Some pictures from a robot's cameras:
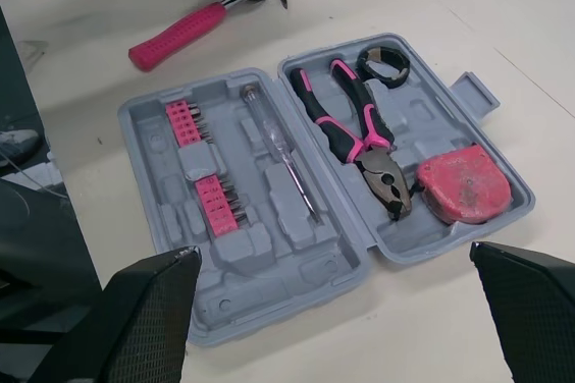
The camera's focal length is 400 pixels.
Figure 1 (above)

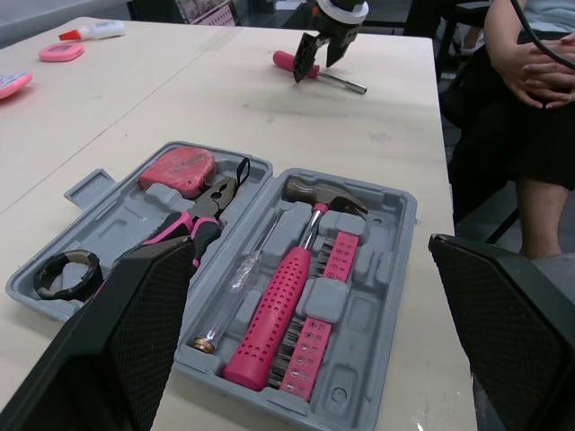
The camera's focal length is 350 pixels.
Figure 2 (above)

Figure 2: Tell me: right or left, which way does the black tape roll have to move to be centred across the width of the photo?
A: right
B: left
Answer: A: right
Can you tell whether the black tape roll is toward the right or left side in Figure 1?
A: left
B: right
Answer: B: right
